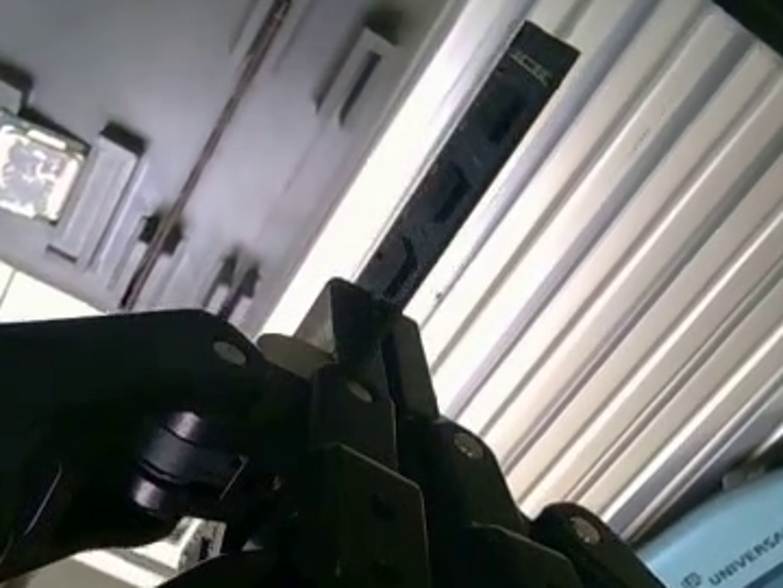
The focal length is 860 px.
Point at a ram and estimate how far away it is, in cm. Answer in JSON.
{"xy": [475, 151], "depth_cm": 14.2}
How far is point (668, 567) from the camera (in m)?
0.404
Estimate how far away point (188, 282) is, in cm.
35.9
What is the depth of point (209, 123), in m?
0.329
